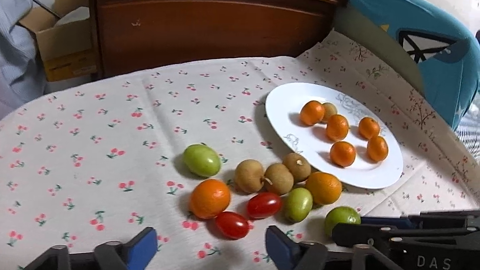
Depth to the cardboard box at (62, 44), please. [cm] 40.6
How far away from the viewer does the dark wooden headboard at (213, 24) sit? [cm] 37.4
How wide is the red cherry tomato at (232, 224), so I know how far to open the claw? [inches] 1.0
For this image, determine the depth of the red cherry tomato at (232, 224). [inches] 7.3
